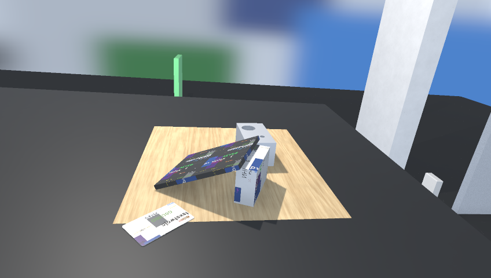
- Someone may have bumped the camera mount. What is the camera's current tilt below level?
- approx. 22°
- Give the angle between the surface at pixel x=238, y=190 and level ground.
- approx. 90°
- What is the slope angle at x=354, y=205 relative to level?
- approx. 0°
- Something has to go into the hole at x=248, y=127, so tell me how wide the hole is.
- approx. 3.1 cm
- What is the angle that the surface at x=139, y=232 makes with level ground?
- approx. 0°
